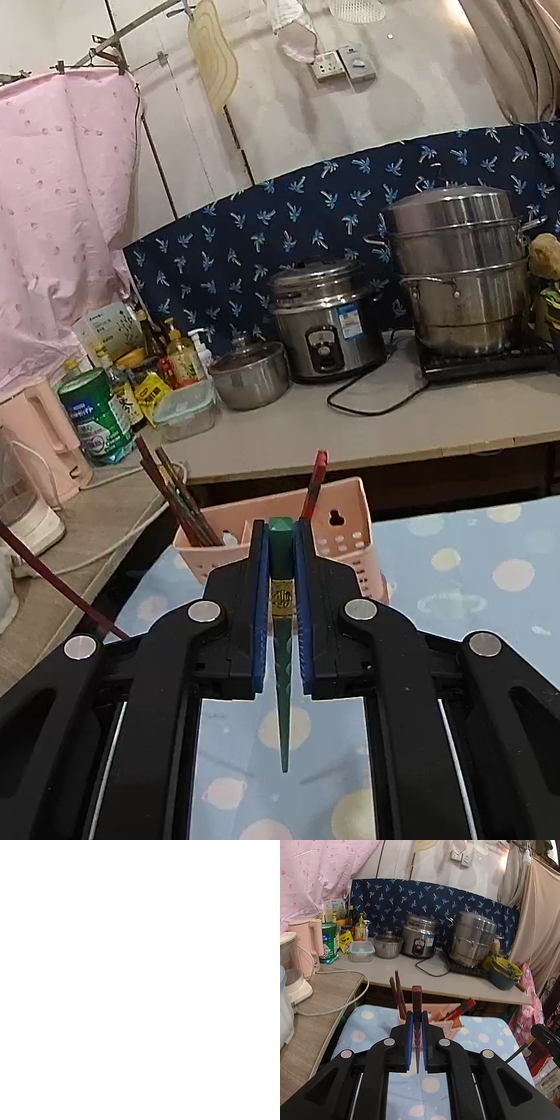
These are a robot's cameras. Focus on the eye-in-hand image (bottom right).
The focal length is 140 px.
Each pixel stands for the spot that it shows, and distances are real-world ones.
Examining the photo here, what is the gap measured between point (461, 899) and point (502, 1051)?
1.026m

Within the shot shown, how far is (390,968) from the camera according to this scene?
739 mm

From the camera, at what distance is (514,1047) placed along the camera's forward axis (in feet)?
1.421

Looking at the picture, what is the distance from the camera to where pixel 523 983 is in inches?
35.41

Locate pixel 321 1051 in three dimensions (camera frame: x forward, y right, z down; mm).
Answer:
(254, -247, 182)

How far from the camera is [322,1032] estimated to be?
0.990 feet

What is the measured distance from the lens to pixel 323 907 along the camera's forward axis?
694 millimetres

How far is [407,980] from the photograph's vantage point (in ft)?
2.211

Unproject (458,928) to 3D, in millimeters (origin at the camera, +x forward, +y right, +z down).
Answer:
(764, 228, -297)

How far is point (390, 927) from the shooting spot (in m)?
1.086

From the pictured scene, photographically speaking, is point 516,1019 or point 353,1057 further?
point 516,1019

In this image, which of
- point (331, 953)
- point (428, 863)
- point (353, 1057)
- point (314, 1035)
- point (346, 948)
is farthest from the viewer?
point (428, 863)

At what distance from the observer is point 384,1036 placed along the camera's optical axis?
0.423 meters

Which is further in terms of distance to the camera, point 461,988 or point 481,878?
point 481,878

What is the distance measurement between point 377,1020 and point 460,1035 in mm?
307

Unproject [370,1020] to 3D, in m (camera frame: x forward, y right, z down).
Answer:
(0.465, -0.178, 0.146)

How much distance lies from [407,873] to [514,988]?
121.9cm

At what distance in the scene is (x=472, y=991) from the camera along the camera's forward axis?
0.706 metres

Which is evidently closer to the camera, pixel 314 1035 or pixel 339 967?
pixel 314 1035

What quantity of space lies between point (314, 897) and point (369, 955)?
498 mm

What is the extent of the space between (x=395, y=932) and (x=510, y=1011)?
1.118m

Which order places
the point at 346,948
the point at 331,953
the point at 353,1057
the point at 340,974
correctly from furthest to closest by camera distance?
the point at 346,948
the point at 331,953
the point at 340,974
the point at 353,1057
